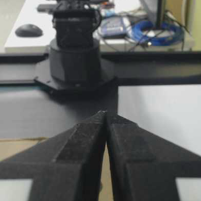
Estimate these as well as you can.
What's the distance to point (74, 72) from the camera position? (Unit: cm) It's roughly 70.5 cm from the lens.
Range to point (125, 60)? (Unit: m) 0.934 m.
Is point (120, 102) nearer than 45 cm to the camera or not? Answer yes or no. No
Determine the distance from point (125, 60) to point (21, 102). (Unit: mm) They're about 331 mm apart.
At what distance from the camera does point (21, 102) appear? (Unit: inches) That's 29.3 in.
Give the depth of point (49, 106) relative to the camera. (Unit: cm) I'd say 72.9 cm.
